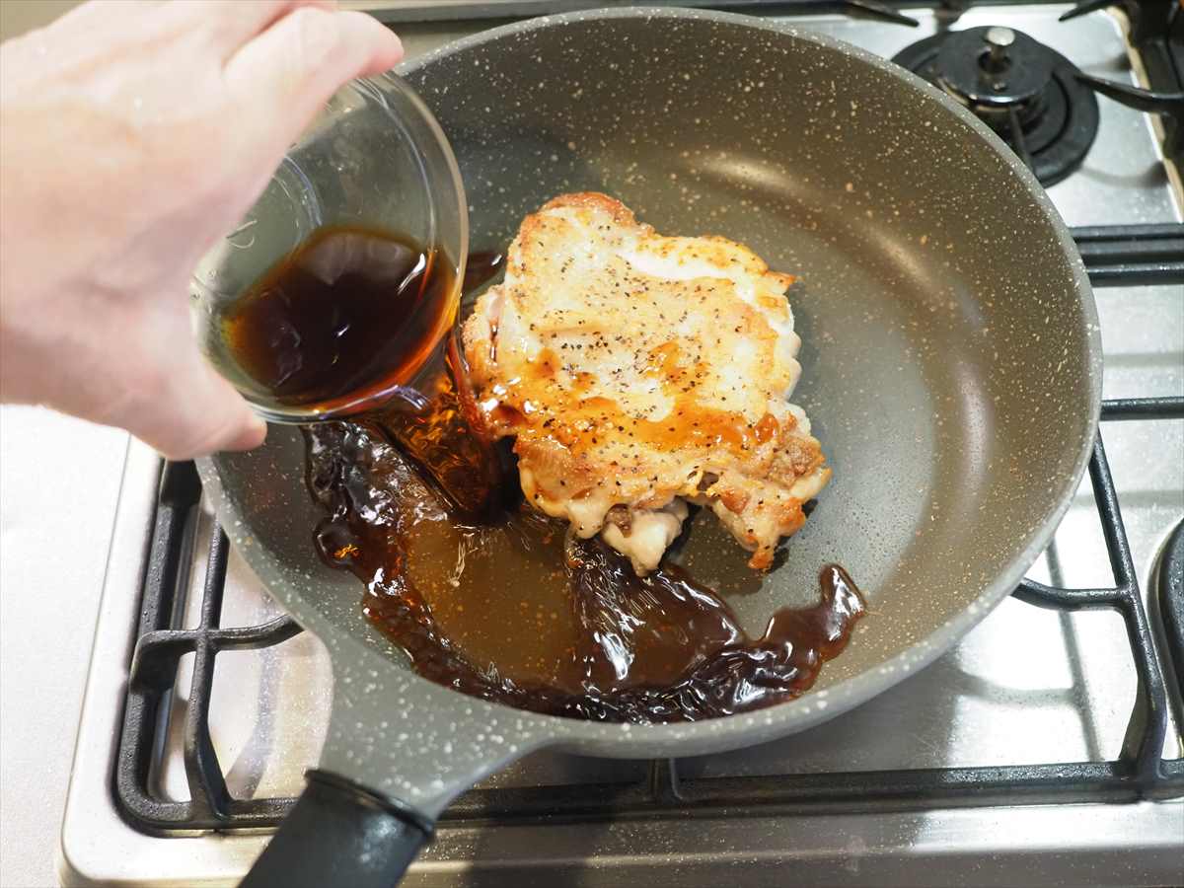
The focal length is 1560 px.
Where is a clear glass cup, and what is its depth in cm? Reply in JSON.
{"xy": [339, 188], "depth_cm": 40.0}
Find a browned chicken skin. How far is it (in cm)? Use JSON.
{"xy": [644, 381], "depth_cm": 42.0}
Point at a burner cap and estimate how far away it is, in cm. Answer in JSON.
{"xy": [1013, 94], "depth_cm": 46.3}
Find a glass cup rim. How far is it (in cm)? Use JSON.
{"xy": [457, 262], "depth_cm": 40.5}
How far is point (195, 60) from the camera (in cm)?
30.8
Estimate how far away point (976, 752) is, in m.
0.39
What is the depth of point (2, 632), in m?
0.42
